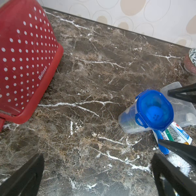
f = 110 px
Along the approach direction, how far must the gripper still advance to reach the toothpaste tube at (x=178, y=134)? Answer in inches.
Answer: 7
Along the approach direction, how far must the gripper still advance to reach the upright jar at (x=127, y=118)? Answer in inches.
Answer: 7
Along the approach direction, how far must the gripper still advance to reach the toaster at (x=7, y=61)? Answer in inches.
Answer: 6
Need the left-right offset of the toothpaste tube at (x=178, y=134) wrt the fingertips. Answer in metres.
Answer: right 0.24
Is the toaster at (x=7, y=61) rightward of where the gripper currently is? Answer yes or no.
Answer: No
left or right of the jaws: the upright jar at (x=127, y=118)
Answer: right
